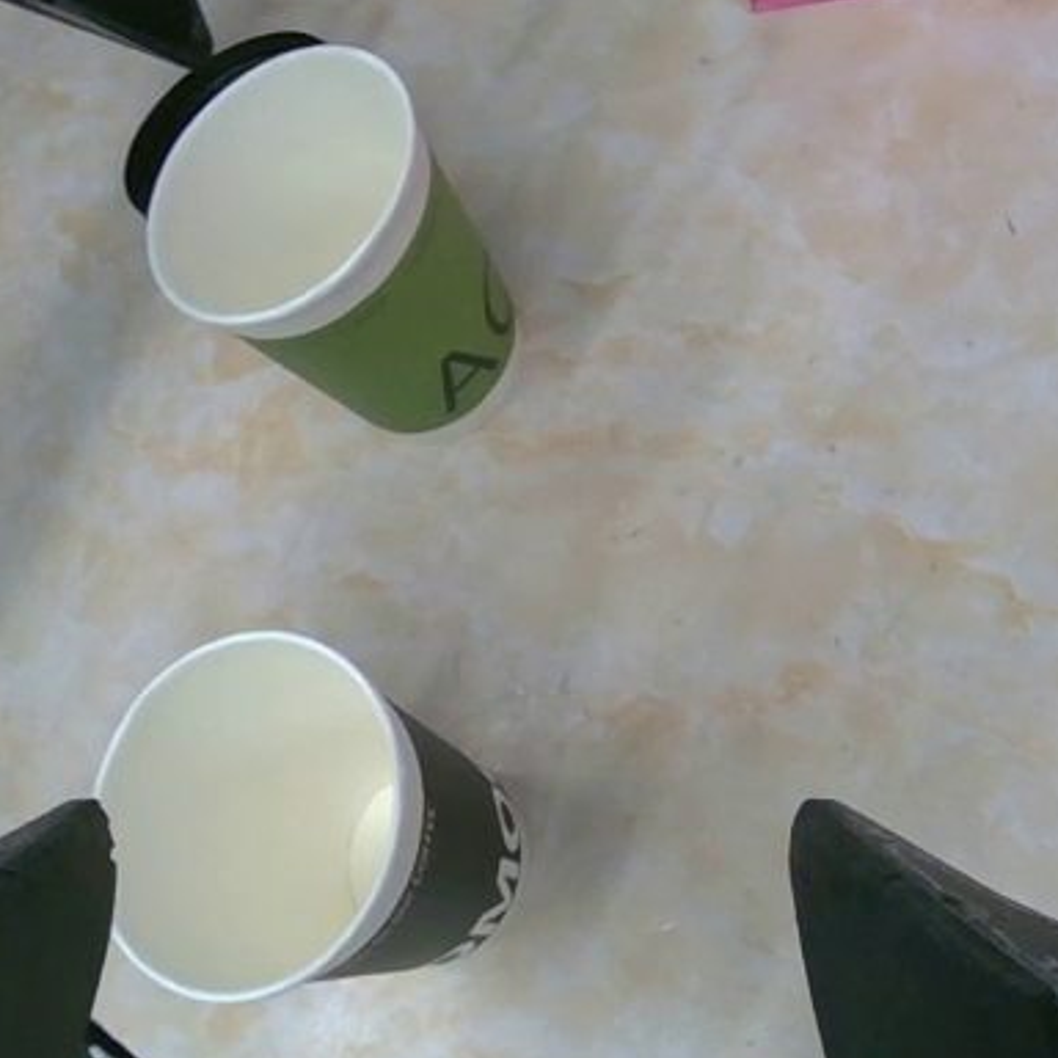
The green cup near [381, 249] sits 31.6 centimetres from the camera.
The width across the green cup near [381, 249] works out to 8.1 centimetres.
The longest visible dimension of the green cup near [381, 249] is 12.0 centimetres.
